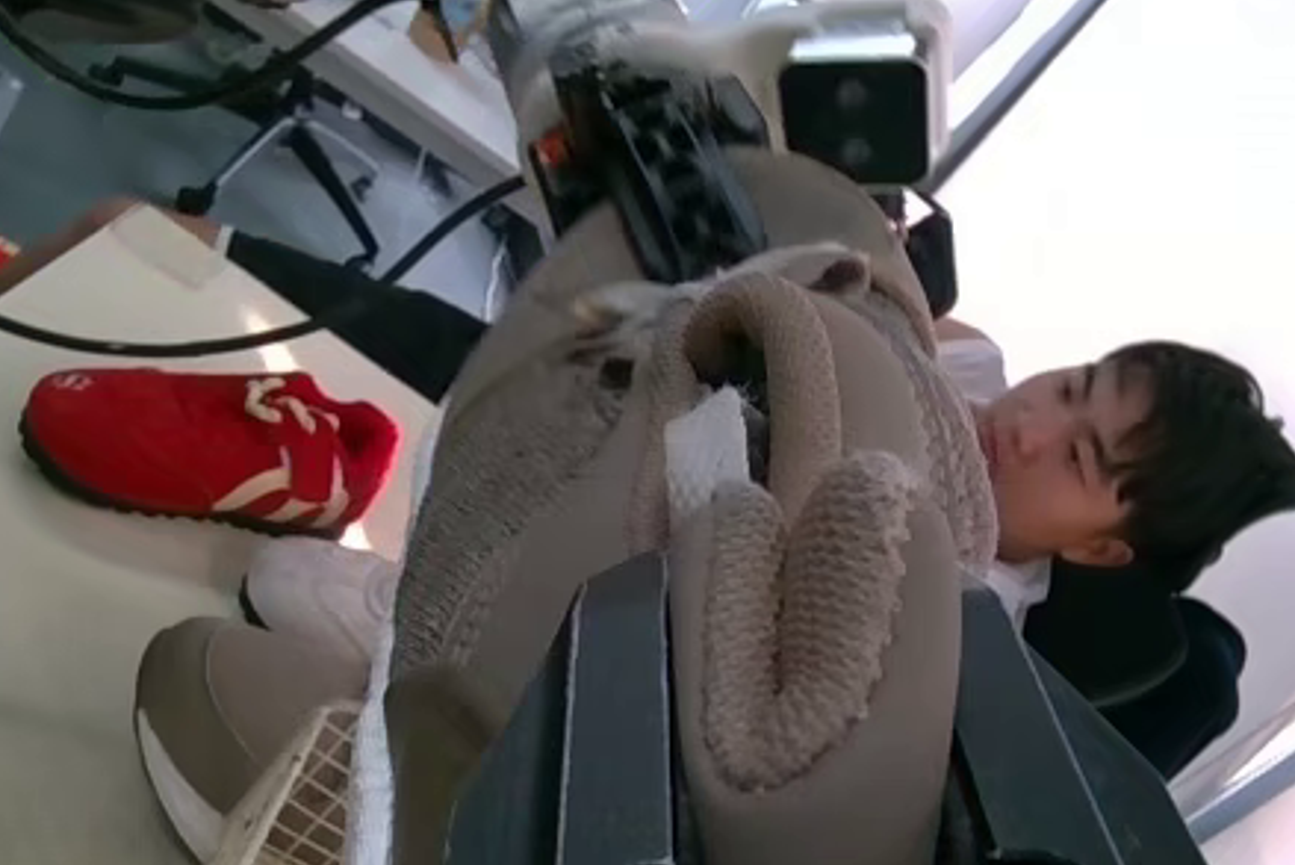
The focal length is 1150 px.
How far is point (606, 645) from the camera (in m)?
0.073
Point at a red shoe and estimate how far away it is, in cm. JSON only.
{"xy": [272, 459], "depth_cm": 52.0}
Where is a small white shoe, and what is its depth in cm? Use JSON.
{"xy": [311, 591], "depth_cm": 50.4}
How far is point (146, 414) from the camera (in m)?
0.499
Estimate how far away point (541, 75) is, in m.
0.278
